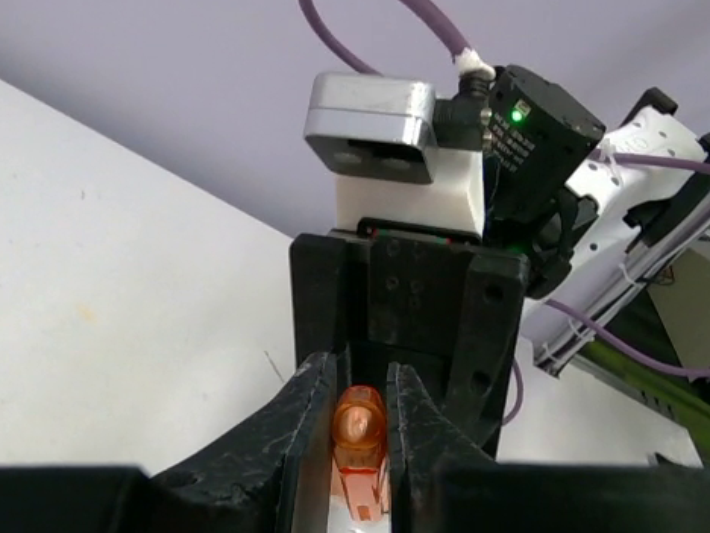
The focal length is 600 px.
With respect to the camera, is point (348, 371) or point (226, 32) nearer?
point (348, 371)

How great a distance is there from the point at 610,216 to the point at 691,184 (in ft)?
0.30

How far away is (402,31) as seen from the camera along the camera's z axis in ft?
2.20

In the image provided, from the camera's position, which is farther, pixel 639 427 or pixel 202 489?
pixel 639 427

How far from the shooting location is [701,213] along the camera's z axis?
2.251 ft

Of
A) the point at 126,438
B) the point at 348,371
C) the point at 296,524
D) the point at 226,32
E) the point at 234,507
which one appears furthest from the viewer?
the point at 226,32

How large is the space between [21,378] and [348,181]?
366 millimetres

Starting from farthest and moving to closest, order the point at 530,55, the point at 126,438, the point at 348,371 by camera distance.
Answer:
the point at 530,55, the point at 126,438, the point at 348,371

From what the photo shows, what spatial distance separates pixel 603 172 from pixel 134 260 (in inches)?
17.97

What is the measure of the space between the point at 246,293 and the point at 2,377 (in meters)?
0.26

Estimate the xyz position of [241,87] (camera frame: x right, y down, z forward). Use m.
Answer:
(-0.133, -0.212, 0.731)

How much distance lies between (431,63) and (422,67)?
1.1 centimetres

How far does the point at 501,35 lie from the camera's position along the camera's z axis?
653 mm

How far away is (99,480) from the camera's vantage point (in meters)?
0.03

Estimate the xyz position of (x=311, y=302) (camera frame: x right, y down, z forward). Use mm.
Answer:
(-16, 14, 232)

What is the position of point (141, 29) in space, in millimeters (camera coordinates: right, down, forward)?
(-245, -272, 716)

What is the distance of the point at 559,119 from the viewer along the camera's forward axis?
255 mm

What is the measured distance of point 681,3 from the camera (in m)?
0.60

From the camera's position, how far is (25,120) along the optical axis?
2.298 feet

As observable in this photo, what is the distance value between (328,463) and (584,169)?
1.080 feet

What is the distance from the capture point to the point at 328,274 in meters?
0.23

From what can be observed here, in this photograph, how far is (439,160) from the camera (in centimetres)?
21.6

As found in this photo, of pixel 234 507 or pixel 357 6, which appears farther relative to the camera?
pixel 357 6
